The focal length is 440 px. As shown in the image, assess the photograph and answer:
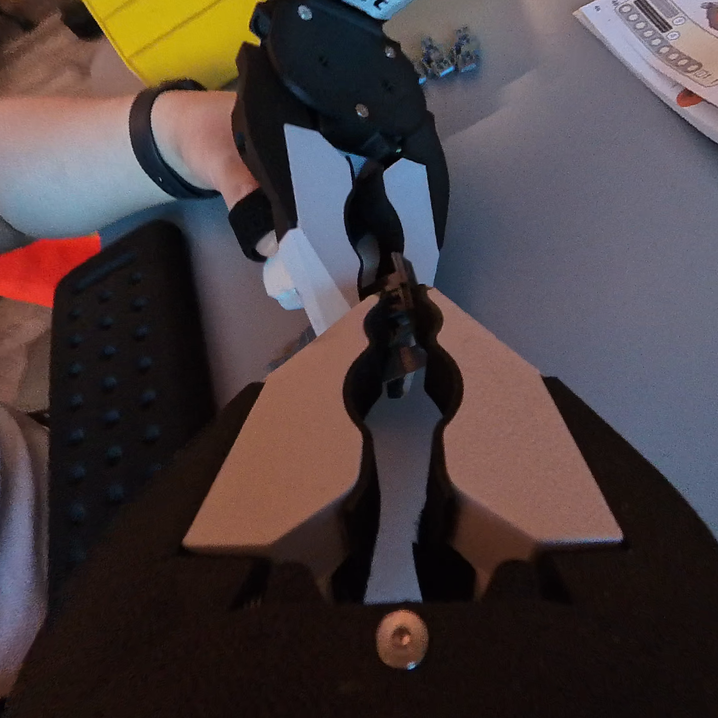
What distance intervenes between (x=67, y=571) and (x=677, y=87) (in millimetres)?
377

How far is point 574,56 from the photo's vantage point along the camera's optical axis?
22.6cm

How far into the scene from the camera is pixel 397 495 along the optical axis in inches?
7.77

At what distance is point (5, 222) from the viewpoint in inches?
13.50

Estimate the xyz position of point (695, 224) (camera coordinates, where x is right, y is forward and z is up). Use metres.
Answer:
(0.150, 0.173, 0.059)

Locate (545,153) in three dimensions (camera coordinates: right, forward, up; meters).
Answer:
(0.101, 0.216, 0.109)

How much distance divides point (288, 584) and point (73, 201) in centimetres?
33.5

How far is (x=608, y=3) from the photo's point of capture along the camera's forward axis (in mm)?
225

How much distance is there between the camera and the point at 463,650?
50 millimetres

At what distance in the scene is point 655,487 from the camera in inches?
2.67

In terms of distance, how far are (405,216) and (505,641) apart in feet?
0.510

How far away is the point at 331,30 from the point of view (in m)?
0.173

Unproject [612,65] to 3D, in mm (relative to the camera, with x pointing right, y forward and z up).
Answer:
(140, 215, 160)

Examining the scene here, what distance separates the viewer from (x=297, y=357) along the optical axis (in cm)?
10.5

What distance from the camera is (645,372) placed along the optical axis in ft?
0.546
